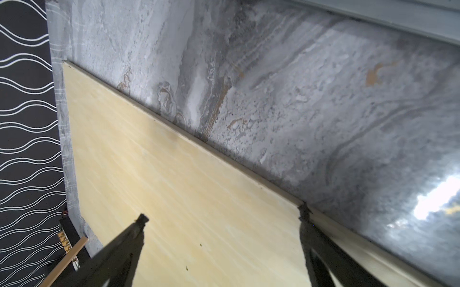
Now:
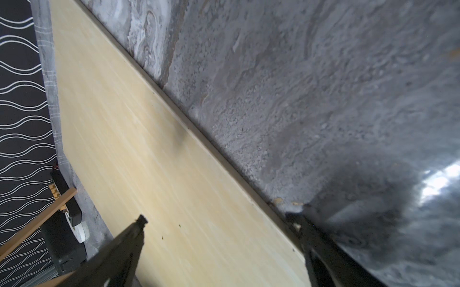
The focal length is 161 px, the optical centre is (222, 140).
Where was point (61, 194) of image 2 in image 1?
[71, 242]
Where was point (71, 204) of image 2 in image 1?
[81, 254]
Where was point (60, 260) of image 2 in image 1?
out of view
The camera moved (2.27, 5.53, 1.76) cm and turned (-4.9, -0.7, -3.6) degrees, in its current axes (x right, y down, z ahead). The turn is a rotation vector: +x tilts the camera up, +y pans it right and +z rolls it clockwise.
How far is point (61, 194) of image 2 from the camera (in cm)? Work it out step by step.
Same point in image 1: (71, 242)
Lens distortion: small, but non-square pixels can throw off triangulation
Depth ~ 43.2 cm
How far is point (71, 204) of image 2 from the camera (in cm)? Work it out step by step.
Same point in image 1: (81, 254)
Lens distortion: small, but non-square pixels can throw off triangulation
Depth ~ 41.9 cm
